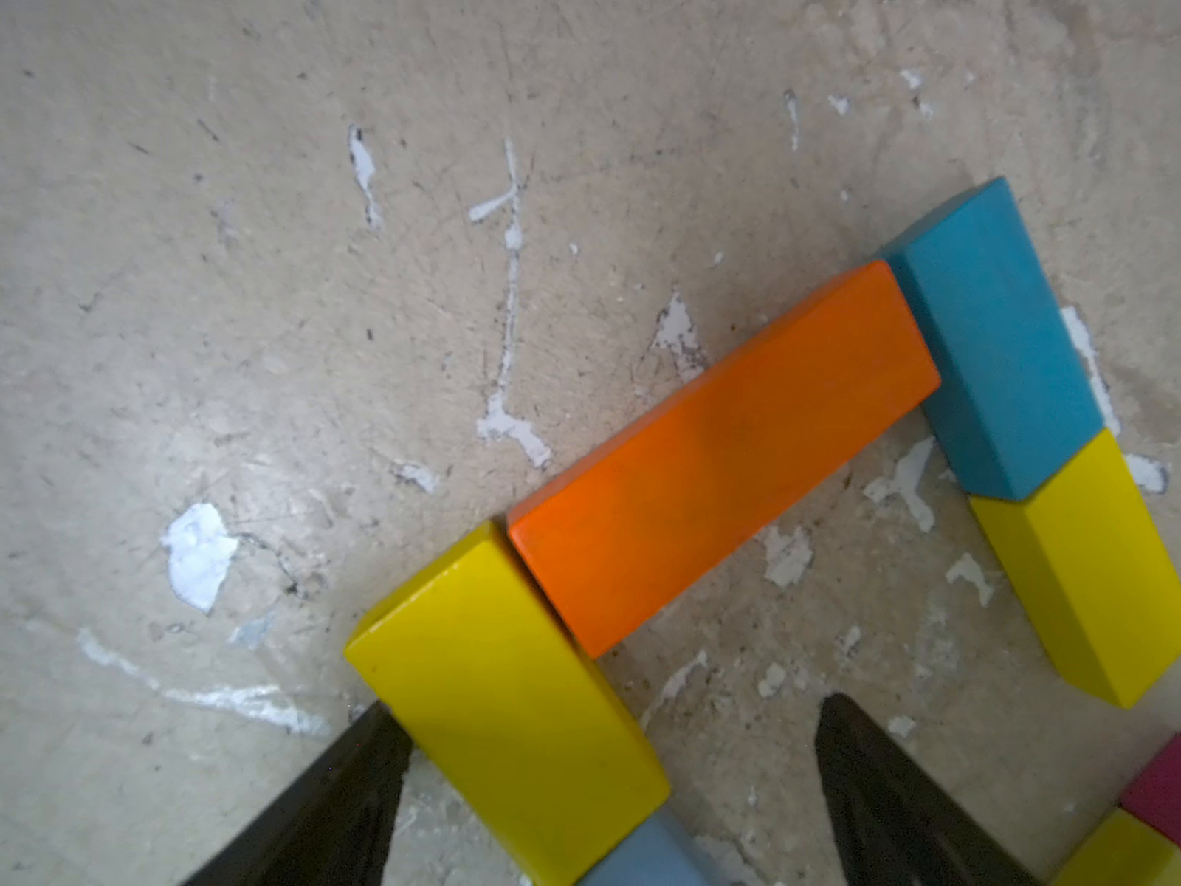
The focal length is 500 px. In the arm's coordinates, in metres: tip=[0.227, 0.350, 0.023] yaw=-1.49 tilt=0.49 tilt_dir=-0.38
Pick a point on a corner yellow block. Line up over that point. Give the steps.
Corner yellow block: at (508, 692)
Going straight down, the gripper lands at: (610, 725)
Offset right in the image: about -0.019 m
Offset up in the image: about 0.009 m
Image right, in the arm's axes = (cos(yaw), sin(yaw)) = (cos(-1.49), sin(-1.49)) = (0.081, -0.997)
Image up, in the arm's axes = (-sin(yaw), cos(yaw)) = (0.997, 0.081)
Move = offset right * image right + offset up * image up = -0.019 * (0.081, -0.997) + 0.009 * (0.997, 0.081) = (0.007, 0.020) m
Target = tip + move = (0.227, 0.350) + (0.007, 0.020) = (0.234, 0.370) m
Distance to move = sqrt(0.007^2 + 0.020^2) = 0.021 m
Lined up already (within 0.02 m)? 0.021 >= 0.02, so no
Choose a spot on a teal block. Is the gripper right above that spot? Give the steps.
Teal block: at (994, 345)
Going straight down, the gripper lands at: (610, 725)
Offset right in the image: about 0.082 m
Offset up in the image: about 0.070 m
Image right, in the arm's axes = (cos(yaw), sin(yaw)) = (cos(-1.49), sin(-1.49)) = (0.081, -0.997)
Image up, in the arm's axes = (-sin(yaw), cos(yaw)) = (0.997, 0.081)
Move = offset right * image right + offset up * image up = 0.082 * (0.081, -0.997) + 0.070 * (0.997, 0.081) = (0.076, -0.076) m
Target = tip + move = (0.227, 0.350) + (0.076, -0.076) = (0.303, 0.274) m
Distance to move = sqrt(0.076^2 + (-0.076)^2) = 0.107 m
Lined up (within 0.02 m)? 0.107 >= 0.02, so no
